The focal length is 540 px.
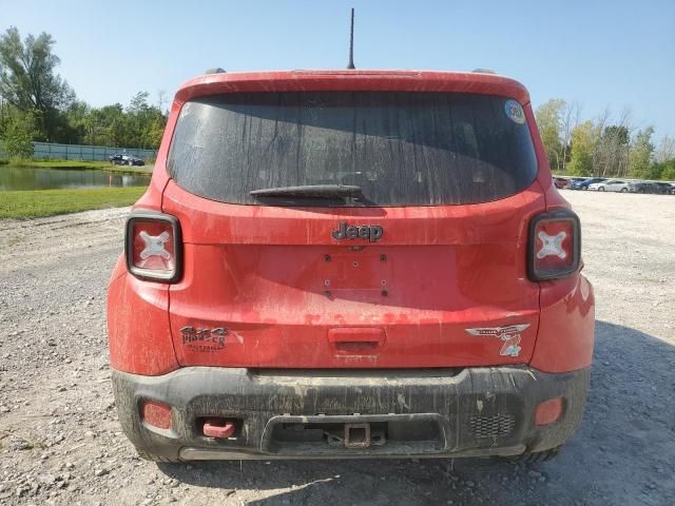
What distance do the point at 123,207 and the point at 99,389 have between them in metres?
14.9

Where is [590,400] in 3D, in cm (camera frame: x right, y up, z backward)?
(187, -109, -397)

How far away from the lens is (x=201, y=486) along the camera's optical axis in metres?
2.85

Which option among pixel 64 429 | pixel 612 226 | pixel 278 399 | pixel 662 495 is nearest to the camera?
pixel 278 399

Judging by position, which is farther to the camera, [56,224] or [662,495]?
[56,224]

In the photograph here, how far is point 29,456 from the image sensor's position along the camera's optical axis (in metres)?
3.07

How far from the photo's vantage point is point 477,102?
233cm

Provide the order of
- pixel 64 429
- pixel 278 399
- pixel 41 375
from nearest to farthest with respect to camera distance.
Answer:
1. pixel 278 399
2. pixel 64 429
3. pixel 41 375

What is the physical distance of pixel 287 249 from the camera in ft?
7.22

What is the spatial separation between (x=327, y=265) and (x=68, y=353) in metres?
3.51

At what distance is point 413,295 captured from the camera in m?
2.22

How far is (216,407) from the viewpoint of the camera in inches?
84.0

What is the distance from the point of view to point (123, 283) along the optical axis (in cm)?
235

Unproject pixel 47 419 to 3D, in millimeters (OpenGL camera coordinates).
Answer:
(-1899, -1089, -3523)

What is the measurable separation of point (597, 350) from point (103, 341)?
15.1 feet

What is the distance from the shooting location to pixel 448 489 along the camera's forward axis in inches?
111

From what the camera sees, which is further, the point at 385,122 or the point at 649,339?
the point at 649,339

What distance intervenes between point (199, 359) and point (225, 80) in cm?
117

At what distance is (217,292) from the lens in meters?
2.22

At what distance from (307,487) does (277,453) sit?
30.7 inches

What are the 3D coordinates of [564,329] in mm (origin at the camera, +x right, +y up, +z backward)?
(966, -325, -2283)

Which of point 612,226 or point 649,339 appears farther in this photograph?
point 612,226

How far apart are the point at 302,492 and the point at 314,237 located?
1.46 metres
